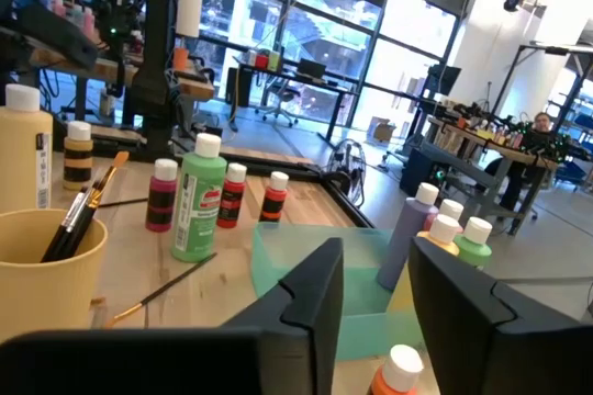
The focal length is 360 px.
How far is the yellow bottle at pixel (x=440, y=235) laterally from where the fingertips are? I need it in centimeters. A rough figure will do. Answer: Right 9 cm
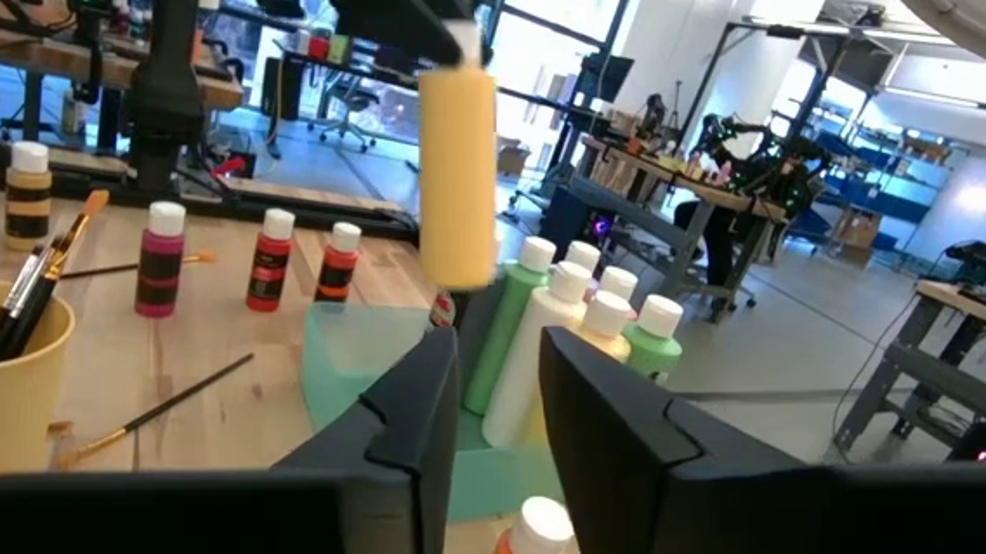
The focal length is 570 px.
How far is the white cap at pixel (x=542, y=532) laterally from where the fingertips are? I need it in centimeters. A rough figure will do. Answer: Right 3 cm
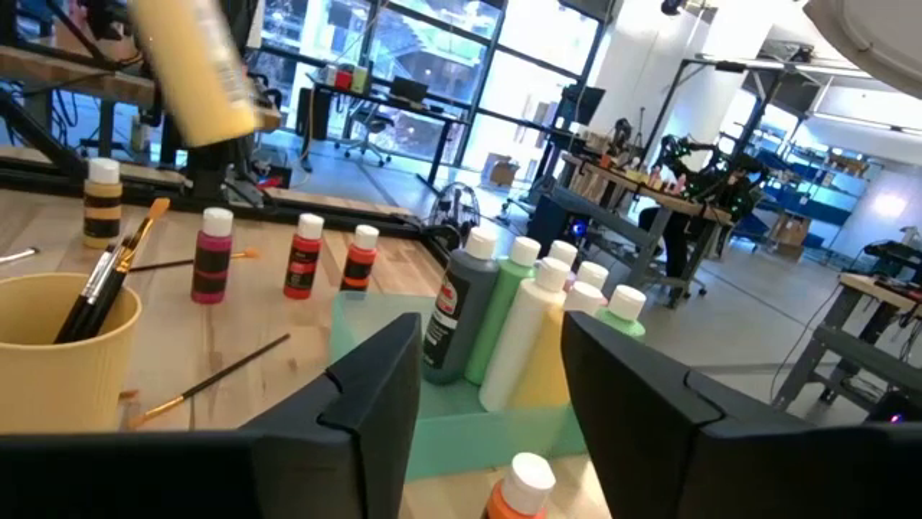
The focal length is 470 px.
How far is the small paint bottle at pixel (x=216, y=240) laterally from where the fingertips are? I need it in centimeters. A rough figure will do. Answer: Left 26 cm
